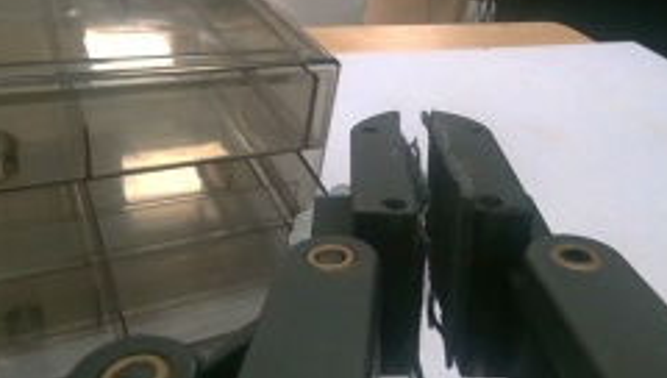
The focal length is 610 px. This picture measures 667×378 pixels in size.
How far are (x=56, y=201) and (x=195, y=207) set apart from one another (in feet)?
0.145

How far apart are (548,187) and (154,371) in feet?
1.081

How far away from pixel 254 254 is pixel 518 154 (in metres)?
0.216

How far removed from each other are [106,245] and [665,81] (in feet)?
1.710

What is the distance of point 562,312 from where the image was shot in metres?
0.064

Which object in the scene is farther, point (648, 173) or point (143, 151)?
point (648, 173)

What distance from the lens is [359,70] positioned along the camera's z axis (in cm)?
45.5

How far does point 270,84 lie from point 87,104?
56mm

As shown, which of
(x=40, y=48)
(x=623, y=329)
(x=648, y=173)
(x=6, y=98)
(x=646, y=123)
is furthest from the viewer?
(x=646, y=123)

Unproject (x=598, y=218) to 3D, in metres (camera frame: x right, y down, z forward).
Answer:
(0.150, 0.016, 0.337)

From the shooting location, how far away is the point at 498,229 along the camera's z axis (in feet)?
0.255

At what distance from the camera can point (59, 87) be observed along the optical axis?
0.166 meters

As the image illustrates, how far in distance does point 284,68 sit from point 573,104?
0.338m

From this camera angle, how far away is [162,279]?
0.721 feet

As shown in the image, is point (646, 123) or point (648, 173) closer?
point (648, 173)

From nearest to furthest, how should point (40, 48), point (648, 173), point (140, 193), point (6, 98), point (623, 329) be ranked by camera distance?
point (623, 329)
point (6, 98)
point (40, 48)
point (140, 193)
point (648, 173)

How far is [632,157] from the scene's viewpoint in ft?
1.325

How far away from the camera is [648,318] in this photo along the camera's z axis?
62 mm

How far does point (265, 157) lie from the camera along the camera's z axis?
0.212 meters

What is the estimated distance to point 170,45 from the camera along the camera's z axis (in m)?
0.193

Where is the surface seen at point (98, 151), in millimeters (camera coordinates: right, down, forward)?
(-70, -11, 181)

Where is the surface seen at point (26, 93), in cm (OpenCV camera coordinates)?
(-8.2, -2.6, 16.2)

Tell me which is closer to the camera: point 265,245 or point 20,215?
point 20,215
